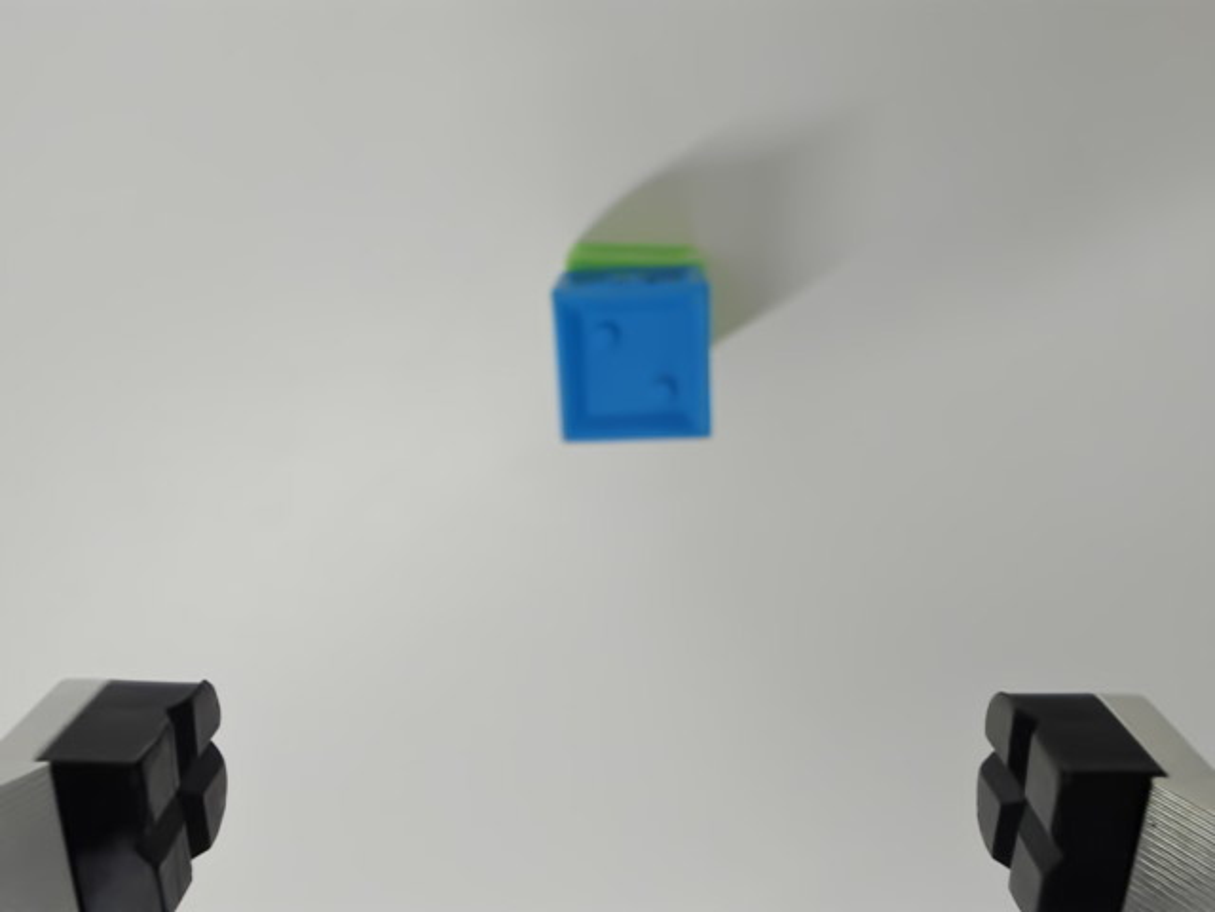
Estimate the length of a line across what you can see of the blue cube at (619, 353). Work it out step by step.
Physical span ≈ 5.1 cm
Edge pixels: (559, 356), (709, 350)
Span in the image = √((709 − 559)² + (356 − 350)²) = 150 px
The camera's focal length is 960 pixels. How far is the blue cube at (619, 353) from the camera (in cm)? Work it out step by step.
Depth = focal length × physical span ÷ span in the image = 960 × 5.1 ÷ 150 = 32.6 cm
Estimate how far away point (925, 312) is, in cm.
42.9
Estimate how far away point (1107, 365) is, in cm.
43.4
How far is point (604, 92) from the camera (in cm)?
40.5
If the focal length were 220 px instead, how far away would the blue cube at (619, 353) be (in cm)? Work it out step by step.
Depth = focal length × physical span ÷ span in the image = 220 × 5.1 ÷ 150 = 7.5 cm
